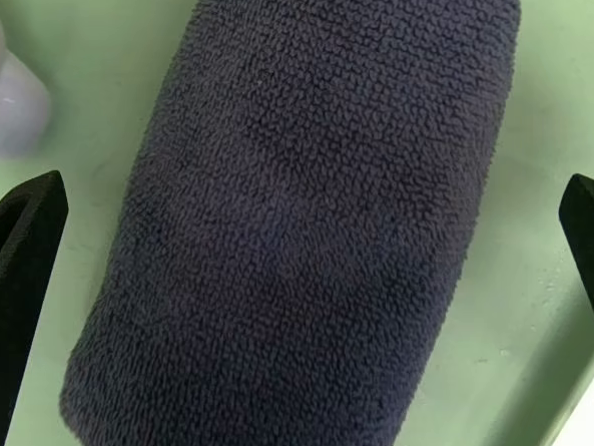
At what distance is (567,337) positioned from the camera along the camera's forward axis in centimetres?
15.9

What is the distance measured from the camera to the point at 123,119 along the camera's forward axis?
0.15 m

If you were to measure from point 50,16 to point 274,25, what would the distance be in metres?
0.07

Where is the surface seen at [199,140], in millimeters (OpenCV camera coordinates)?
(-17, -14, 110)

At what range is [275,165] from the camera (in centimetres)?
10.4

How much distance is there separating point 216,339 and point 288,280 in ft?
0.05

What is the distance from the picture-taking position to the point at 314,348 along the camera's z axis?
0.11 metres

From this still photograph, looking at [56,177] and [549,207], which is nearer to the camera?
[56,177]

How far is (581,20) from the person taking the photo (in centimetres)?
14.3

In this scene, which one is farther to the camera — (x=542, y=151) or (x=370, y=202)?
(x=542, y=151)

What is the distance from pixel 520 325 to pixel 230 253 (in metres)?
0.09

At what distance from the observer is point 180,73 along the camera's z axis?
0.382ft

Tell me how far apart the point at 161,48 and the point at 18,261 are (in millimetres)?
70

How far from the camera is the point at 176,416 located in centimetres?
11.3

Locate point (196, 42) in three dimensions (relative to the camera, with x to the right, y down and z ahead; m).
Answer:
(-0.018, -0.032, 0.115)

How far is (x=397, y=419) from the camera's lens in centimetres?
12.1

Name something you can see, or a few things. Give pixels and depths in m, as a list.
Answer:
- rolled dark-grey terry towel (300,232): 0.107 m
